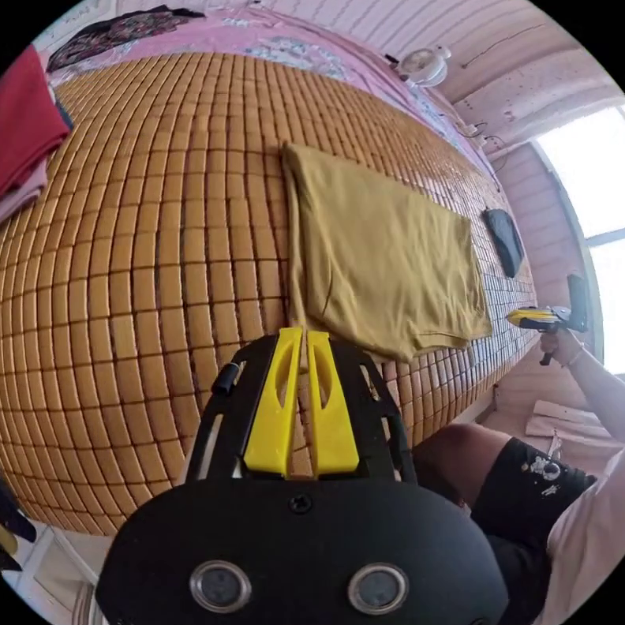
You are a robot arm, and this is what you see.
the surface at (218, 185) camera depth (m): 0.282
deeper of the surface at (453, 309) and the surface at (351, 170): surface at (453, 309)
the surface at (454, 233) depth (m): 0.555
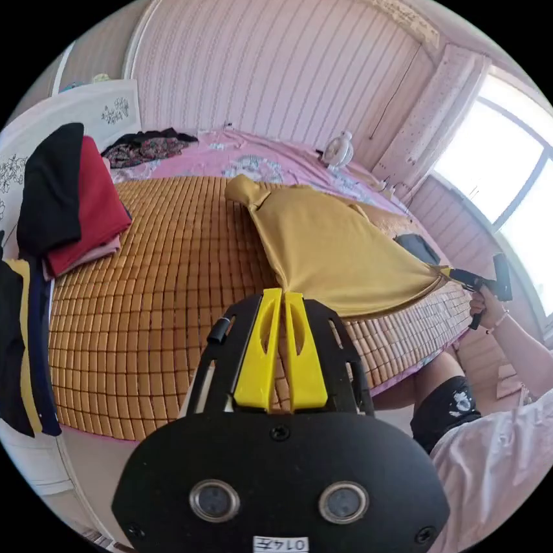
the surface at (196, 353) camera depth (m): 0.368
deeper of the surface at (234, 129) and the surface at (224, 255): surface at (234, 129)
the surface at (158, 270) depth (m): 0.472
